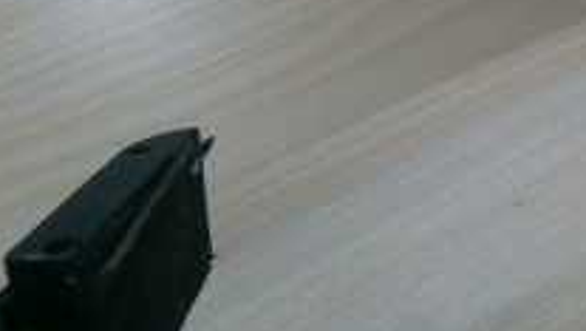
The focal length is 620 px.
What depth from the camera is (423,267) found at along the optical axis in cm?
15.0

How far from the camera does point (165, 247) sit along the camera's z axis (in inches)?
3.34

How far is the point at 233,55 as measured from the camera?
0.195m

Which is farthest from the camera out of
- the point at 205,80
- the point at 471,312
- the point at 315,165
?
the point at 205,80

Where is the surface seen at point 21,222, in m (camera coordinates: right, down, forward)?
(-0.067, 0.014, 0.168)

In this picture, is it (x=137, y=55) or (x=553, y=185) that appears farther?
(x=137, y=55)

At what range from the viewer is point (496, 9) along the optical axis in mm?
197

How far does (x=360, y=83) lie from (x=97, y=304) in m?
0.128

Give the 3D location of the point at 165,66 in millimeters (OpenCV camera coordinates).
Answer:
(-38, -31, 194)

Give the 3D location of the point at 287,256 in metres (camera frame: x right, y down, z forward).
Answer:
(-0.001, 0.022, 0.155)

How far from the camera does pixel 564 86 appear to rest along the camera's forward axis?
17.7 cm

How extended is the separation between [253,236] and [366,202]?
0.098ft

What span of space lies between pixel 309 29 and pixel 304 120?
3.7cm

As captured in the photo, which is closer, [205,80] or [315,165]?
[315,165]

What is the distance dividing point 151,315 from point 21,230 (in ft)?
0.323

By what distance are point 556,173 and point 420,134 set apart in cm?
3.9

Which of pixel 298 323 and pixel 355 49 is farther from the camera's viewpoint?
pixel 355 49

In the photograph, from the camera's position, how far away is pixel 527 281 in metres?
0.145

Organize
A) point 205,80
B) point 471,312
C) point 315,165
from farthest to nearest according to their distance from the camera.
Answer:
point 205,80
point 315,165
point 471,312

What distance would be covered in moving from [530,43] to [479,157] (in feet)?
0.161

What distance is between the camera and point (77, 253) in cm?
6.8

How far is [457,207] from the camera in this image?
15.8 centimetres

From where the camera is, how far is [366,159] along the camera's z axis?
16.8 cm
